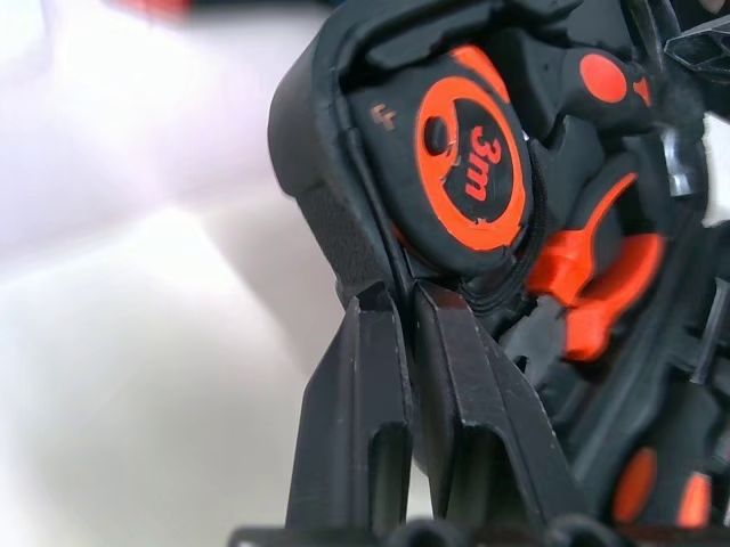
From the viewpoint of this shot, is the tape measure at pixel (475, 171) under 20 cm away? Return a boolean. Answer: true
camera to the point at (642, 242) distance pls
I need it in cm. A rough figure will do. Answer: 18 cm
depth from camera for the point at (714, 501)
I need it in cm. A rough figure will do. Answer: 14 cm
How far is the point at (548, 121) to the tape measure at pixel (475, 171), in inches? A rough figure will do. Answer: 2 in
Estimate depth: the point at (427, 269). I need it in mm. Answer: 101 mm
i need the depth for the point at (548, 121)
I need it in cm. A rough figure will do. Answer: 14 cm
